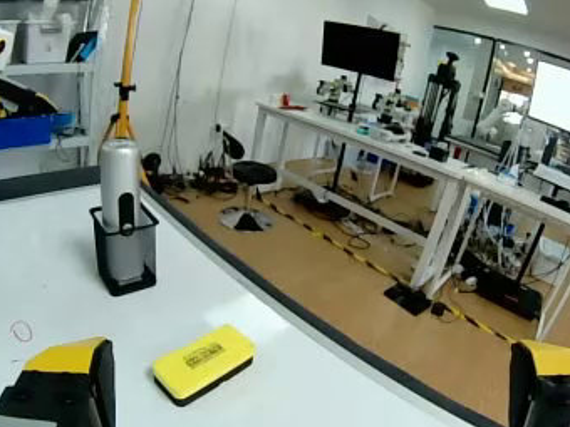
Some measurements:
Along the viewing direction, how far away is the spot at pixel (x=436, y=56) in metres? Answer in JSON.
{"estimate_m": 5.09}

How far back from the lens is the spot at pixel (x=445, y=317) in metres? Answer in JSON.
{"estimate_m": 1.73}

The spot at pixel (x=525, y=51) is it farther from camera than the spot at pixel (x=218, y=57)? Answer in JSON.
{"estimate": true}

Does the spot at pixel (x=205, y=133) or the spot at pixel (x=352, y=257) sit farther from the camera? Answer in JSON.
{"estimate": "spot at pixel (x=205, y=133)"}

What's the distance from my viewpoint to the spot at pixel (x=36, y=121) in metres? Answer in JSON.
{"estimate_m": 1.47}

